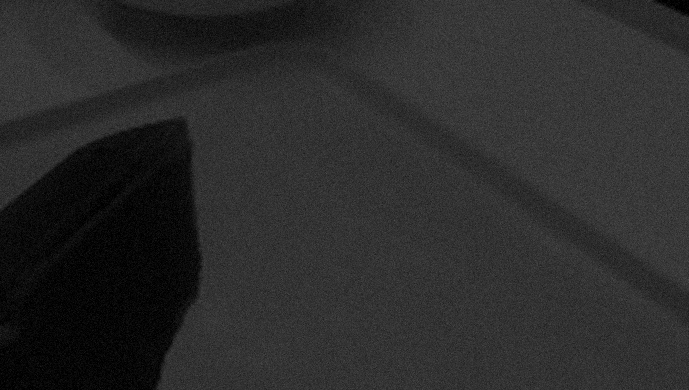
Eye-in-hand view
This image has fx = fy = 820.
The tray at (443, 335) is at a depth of 30.2 cm.
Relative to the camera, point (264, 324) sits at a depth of 30.6 cm.
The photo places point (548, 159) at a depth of 39.7 cm.
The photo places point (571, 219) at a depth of 34.0 cm.
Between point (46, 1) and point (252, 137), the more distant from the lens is point (46, 1).
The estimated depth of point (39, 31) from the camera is 48.2 cm.
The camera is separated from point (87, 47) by 46.9 cm.
